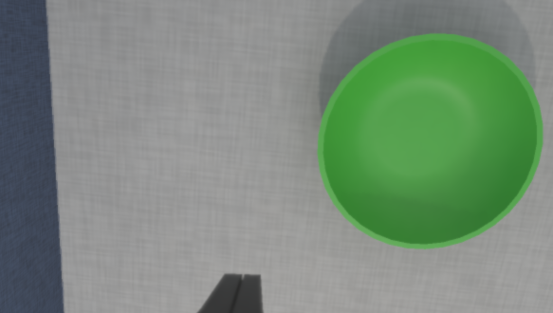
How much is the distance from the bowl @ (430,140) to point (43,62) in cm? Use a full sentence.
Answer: The direct distance between the bowl @ (430,140) and point (43,62) works out to 72.7 cm.
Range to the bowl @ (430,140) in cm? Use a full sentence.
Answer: In camera coordinates, the bowl @ (430,140) has a depth of 25.3 cm.
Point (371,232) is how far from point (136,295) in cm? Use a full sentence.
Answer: A straight line from point (136,295) to point (371,232) would be 16.3 cm long.
